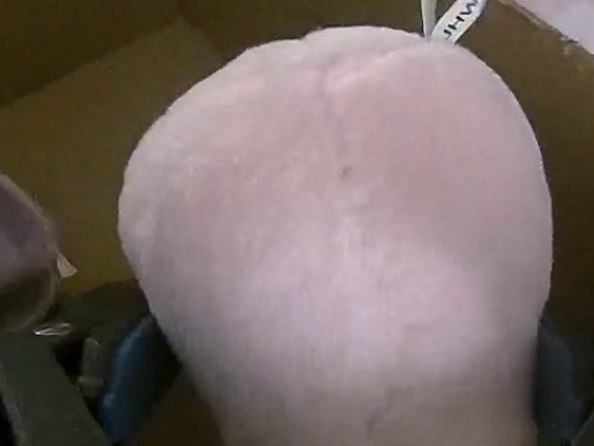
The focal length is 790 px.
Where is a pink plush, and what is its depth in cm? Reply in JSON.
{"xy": [336, 218], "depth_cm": 10.3}
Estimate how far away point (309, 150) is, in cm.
10.6
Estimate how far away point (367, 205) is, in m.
0.104
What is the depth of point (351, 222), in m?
0.103
